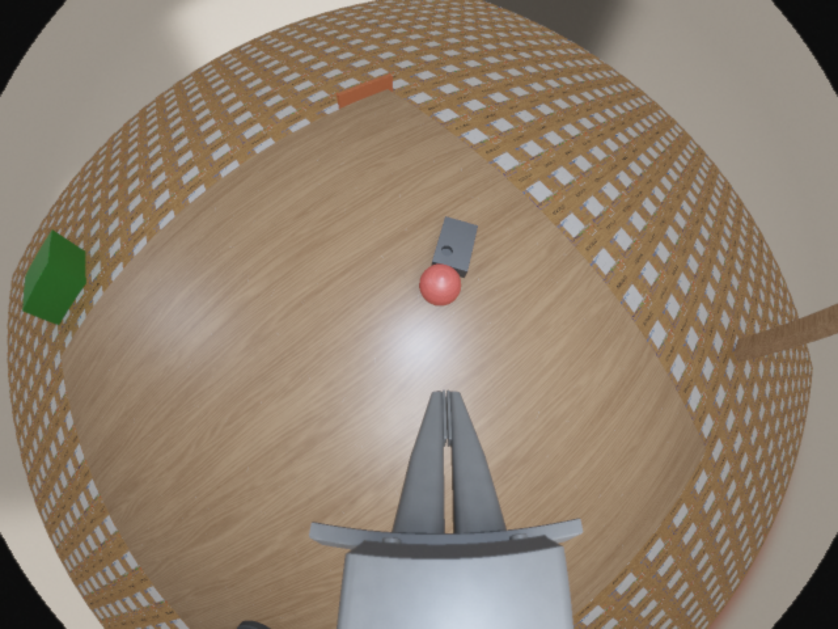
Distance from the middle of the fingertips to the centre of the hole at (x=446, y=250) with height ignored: 202 mm
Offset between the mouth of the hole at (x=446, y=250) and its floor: 9 mm
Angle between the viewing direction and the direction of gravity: 16 deg
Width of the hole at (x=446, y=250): 17 mm
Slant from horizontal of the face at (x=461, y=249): 0 deg
